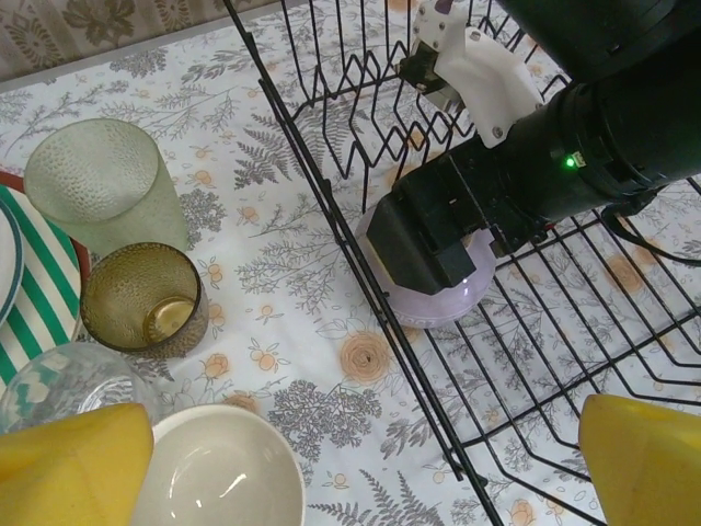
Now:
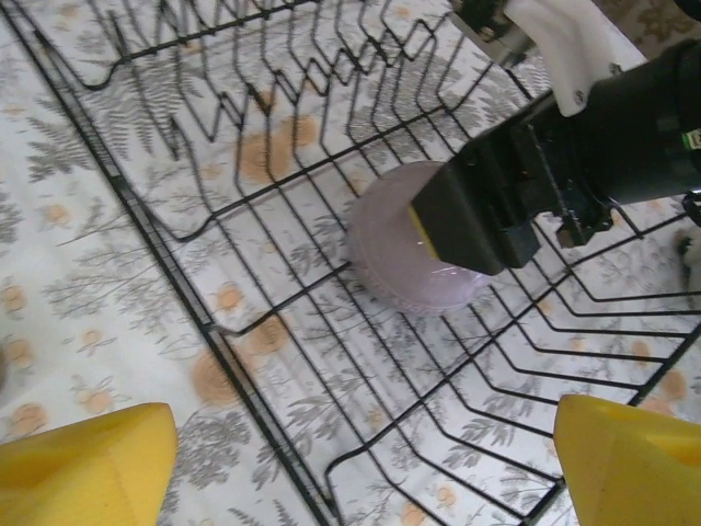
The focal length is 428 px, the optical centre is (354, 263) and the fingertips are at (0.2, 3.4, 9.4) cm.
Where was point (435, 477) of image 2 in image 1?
[556, 474]
